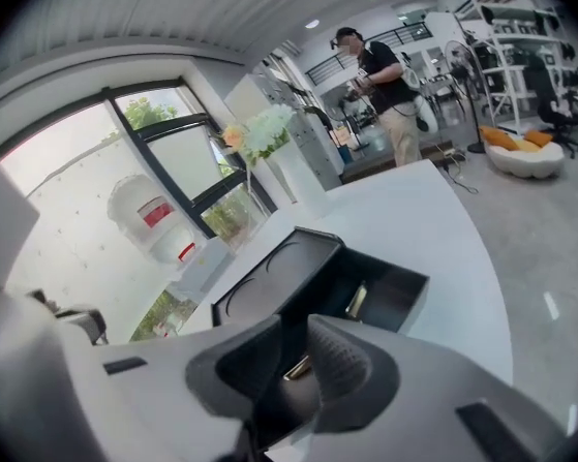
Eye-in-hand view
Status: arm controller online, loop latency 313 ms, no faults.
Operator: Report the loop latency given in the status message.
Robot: The loop latency is 313 ms.
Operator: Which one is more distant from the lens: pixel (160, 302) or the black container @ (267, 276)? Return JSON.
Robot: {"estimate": "pixel (160, 302)"}
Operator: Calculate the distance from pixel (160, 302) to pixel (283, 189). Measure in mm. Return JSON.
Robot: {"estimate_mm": 1640}
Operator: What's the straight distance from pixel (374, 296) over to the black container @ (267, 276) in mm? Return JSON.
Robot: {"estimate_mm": 177}
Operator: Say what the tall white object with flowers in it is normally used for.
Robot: Holding and displaying flowers
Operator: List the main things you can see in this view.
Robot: Gripper, open black box, white table, flowers, windows, standing person, fan, shelves
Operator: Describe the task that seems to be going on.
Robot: Reaching into or handling an open black box
